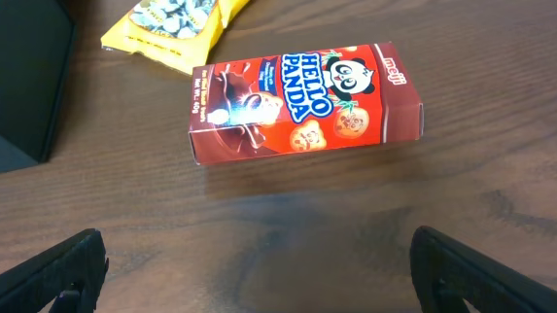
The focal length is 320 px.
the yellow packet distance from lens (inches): 11
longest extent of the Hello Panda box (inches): 5
